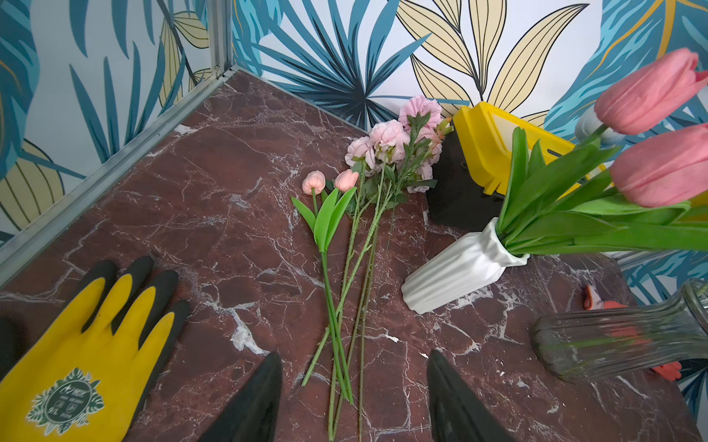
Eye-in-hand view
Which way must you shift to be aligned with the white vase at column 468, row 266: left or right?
right
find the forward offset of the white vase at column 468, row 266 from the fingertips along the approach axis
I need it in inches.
6.8 in
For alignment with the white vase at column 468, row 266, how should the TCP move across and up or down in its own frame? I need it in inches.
right 5.3 in / down 3.4 in
